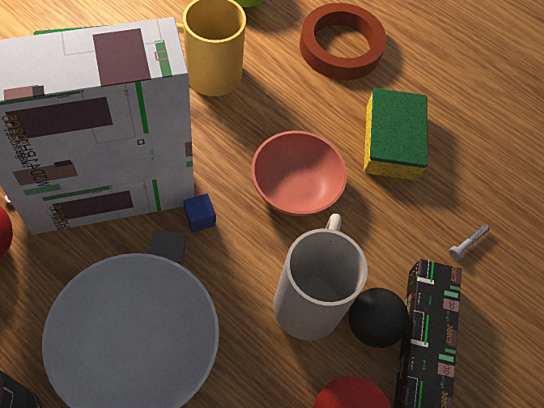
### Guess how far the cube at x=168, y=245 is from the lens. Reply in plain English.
The camera depth at the cube at x=168, y=245 is 0.585 m.

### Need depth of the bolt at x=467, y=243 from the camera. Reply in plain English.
The bolt at x=467, y=243 lies at roughly 0.639 m from the camera.

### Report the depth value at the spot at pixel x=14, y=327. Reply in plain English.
Measured from the camera, the spot at pixel x=14, y=327 is 0.565 m away.

